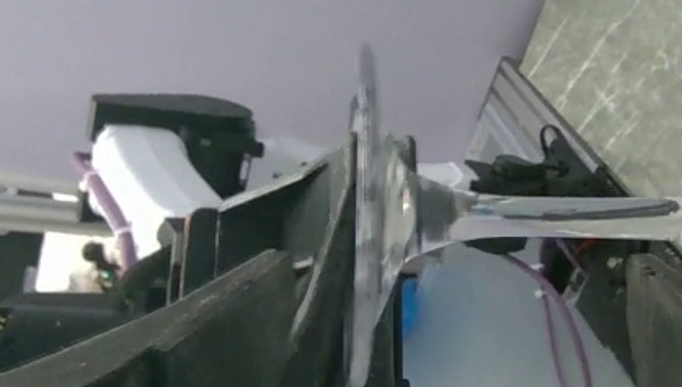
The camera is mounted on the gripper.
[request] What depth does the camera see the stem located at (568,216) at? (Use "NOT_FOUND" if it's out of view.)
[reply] 43.2 cm
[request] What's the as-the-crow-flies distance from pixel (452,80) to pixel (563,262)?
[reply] 30.9 cm
